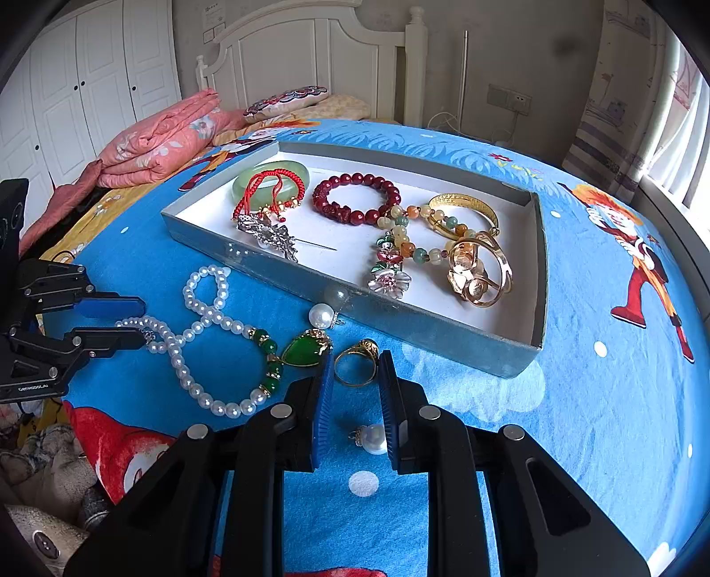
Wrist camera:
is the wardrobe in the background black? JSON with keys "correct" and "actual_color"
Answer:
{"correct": false, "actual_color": "white"}
What is the range offset of the silver brooch at pixel [271, 235] behind the green pendant at pixel [306, 351]?
Answer:
5.1 cm.
Guess how far pixel [542, 383] is from the lens.
Answer:
11.7 cm.
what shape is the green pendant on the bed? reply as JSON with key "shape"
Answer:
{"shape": "teardrop"}
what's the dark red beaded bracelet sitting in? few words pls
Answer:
the shallow open box
How far off is pixel [339, 314] from whoever took this picture?
Answer:
15.1 cm.
